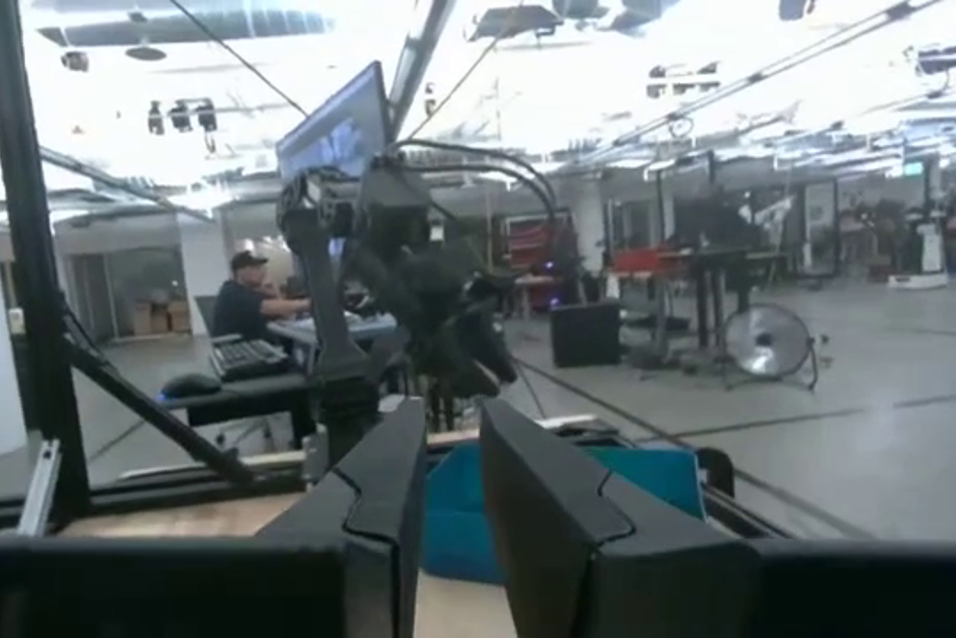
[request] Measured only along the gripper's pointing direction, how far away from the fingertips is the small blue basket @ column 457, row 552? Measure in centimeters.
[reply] 30.9
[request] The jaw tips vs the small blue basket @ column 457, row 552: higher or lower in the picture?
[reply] higher
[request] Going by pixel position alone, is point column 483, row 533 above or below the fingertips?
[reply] below
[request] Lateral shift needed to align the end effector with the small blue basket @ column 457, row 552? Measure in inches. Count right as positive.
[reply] +1.6
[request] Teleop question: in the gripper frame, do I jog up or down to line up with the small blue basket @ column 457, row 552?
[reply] down
